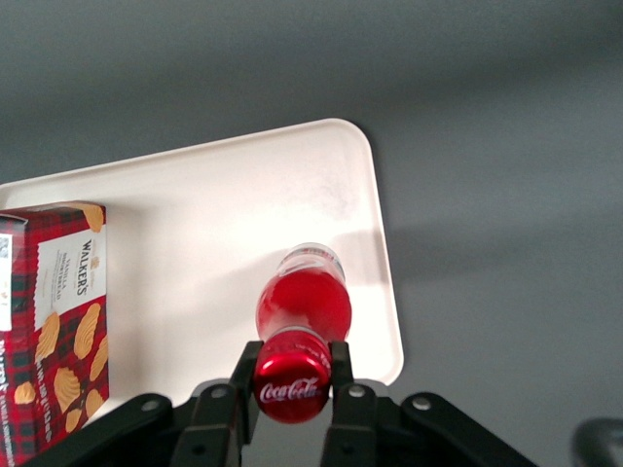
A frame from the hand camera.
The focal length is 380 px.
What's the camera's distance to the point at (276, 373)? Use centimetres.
12.3 cm
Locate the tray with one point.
(215, 215)
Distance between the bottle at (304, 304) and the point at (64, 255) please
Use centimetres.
24.5 cm
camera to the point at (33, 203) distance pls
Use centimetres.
36.2 cm
